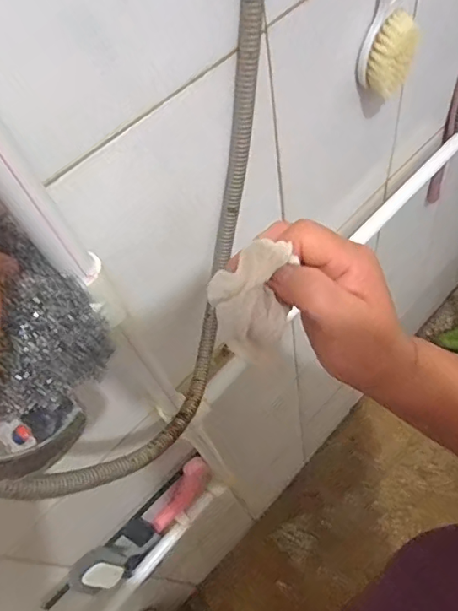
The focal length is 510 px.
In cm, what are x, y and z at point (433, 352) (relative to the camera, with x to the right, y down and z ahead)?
(13.3, 3.1, 31.3)

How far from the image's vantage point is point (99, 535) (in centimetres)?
62.8

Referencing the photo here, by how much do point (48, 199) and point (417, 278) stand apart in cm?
152.7

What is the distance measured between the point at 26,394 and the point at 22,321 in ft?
0.111

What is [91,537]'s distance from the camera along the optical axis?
62.2 centimetres

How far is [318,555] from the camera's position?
1.291 m

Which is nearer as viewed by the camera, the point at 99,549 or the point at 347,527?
the point at 99,549

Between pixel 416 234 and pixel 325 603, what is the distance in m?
1.078

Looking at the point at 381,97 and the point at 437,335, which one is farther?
the point at 437,335

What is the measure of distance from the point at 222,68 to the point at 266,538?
1241 mm

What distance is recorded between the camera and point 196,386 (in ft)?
1.463

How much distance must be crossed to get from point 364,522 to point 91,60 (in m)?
1.313

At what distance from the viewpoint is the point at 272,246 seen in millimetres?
275

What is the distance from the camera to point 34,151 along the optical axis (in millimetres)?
278

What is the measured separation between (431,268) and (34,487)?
4.969 feet

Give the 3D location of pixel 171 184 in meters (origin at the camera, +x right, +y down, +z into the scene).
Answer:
(-0.037, -0.083, 0.365)

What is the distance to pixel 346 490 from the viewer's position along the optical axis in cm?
131.6

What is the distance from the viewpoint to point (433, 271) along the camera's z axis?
157.6cm

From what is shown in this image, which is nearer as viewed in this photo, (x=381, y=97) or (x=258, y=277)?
(x=258, y=277)

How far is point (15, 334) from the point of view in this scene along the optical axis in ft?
0.808

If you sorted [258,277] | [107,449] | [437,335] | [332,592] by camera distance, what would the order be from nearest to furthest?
[258,277]
[107,449]
[332,592]
[437,335]

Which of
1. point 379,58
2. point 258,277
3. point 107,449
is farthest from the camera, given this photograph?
point 107,449

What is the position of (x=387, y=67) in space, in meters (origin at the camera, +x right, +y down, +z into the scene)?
(0.140, -0.206, 0.438)
